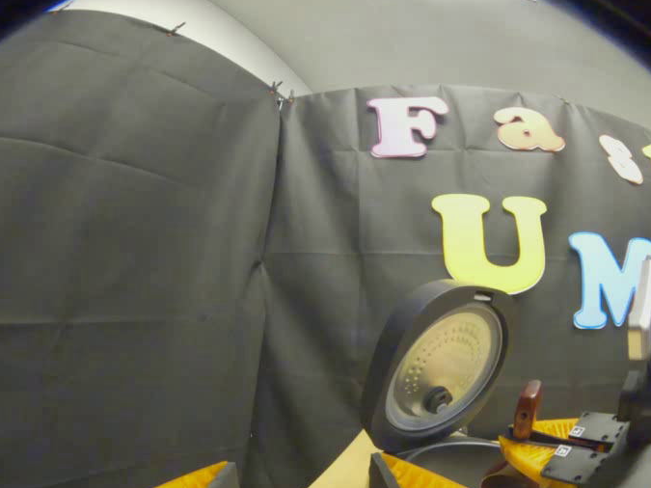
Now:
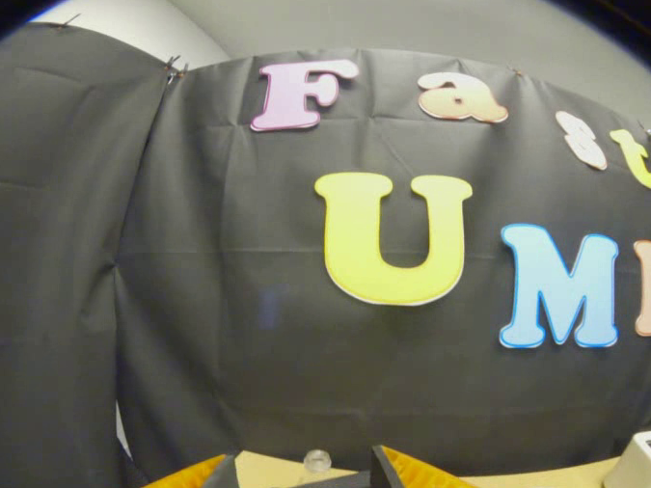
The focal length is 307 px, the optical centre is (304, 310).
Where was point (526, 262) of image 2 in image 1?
[589, 262]
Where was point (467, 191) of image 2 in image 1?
[542, 208]
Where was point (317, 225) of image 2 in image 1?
[436, 234]
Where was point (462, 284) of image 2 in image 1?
[544, 279]
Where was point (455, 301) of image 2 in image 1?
[538, 291]
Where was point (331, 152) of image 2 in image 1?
[439, 177]
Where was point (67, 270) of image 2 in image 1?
[223, 260]
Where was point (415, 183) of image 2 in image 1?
[505, 203]
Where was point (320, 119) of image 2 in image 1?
[426, 149]
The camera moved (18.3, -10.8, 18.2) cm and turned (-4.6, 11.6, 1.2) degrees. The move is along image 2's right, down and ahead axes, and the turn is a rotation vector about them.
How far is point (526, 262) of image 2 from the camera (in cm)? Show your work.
In image 1: (589, 262)
Lens distortion: too large to triangulate
Depth ≈ 55.8 cm
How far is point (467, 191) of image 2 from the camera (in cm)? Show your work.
In image 1: (542, 208)
Lens distortion: too large to triangulate
Depth ≈ 58.1 cm
